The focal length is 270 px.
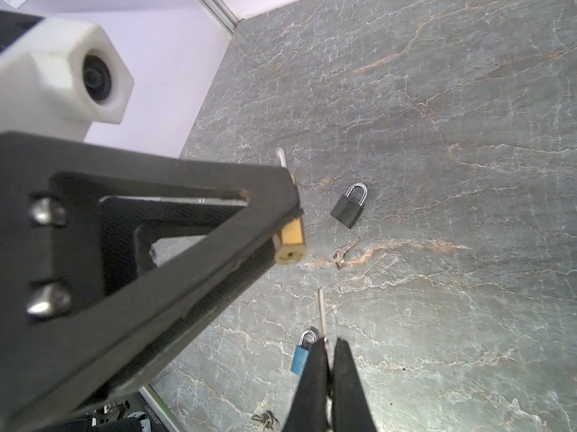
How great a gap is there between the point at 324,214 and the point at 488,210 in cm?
18.1

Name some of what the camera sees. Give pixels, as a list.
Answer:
- thin key [320,313]

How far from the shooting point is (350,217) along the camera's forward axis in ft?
1.010

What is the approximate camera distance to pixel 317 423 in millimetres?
62

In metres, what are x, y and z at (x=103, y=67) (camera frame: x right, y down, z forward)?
(-0.082, -0.063, 0.133)

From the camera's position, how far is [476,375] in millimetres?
204

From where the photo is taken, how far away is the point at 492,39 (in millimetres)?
268

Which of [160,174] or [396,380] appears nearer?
[160,174]

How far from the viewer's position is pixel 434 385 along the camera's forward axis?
22.1cm

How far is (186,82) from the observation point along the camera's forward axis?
2.213 feet

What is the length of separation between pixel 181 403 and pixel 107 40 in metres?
0.423

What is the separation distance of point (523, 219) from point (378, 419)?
0.211 meters

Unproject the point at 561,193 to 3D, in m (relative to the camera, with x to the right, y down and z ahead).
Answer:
(0.231, -0.017, 0.196)

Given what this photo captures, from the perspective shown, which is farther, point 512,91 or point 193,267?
point 512,91

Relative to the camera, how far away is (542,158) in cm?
21.1

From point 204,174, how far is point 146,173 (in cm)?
1.6

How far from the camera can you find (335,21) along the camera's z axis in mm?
451

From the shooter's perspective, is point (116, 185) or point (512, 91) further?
point (512, 91)
